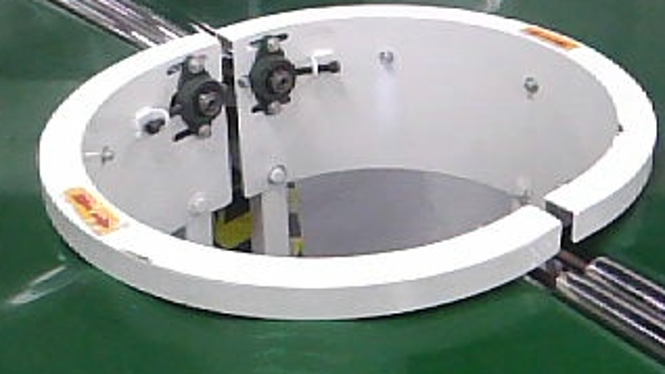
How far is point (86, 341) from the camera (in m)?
0.812
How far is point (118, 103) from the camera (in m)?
1.130
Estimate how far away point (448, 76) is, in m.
1.348
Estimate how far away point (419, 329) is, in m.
0.828
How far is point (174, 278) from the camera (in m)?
0.834
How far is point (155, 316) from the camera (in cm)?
83.6
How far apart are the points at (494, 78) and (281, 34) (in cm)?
27.7
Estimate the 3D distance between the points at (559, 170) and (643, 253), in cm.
35.2
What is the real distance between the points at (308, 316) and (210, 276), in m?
0.085
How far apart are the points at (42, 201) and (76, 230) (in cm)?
9.1
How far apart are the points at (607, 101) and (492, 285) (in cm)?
36.2
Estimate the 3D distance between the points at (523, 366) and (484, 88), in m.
0.592
